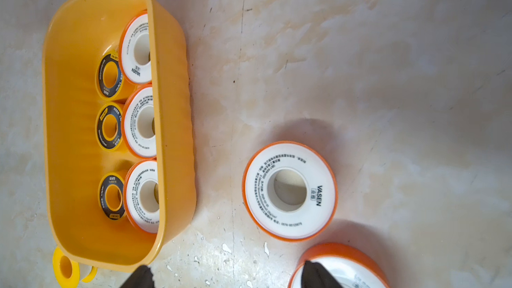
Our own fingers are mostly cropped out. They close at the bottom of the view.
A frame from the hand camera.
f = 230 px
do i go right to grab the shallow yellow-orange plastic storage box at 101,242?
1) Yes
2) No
2)
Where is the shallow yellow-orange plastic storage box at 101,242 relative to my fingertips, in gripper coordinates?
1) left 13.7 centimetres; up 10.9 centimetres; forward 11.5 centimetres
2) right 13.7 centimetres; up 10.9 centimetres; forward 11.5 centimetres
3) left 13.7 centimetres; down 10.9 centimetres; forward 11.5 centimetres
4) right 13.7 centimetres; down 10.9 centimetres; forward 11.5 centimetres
3)
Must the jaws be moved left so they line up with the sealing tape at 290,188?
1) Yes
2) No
2)
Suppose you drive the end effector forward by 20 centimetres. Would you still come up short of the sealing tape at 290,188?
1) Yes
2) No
2)
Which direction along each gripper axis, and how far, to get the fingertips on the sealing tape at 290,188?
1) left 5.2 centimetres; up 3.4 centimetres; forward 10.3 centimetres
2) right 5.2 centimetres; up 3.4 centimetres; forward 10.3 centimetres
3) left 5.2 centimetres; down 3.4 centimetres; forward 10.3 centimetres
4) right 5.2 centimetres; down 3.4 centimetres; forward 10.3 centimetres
4)
